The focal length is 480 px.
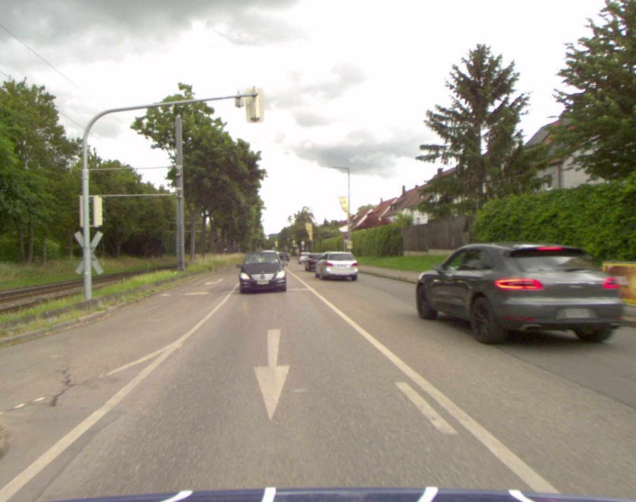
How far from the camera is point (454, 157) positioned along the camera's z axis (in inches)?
1228

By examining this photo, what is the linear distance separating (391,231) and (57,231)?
31.9 m

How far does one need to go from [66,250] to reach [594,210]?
4733 cm

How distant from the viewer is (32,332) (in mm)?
9496

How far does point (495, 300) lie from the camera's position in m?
7.36

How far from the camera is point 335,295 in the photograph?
16.9 metres

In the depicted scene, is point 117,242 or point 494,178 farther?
point 117,242

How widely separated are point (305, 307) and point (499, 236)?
13424 mm

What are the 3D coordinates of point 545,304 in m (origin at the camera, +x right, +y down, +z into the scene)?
(2.76, 0.66, 6.24)

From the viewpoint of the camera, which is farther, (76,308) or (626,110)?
(626,110)

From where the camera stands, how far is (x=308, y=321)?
434 inches

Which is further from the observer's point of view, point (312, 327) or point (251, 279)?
point (251, 279)

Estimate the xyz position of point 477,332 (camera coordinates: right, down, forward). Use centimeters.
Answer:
(300, 158, 960)

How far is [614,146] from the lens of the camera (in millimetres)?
17843

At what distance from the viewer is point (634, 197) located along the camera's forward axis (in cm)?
1599

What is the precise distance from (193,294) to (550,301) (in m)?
14.8

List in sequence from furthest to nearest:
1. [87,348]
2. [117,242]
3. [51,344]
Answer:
[117,242], [51,344], [87,348]

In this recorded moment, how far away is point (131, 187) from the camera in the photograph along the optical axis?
2347 inches

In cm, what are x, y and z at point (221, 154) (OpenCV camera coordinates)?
(-737, -715, 3463)

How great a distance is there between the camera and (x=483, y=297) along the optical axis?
7729 mm

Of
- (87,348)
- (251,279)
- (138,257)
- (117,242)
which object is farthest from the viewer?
(138,257)

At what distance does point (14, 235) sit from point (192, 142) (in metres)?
15.8

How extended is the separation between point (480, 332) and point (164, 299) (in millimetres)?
11687
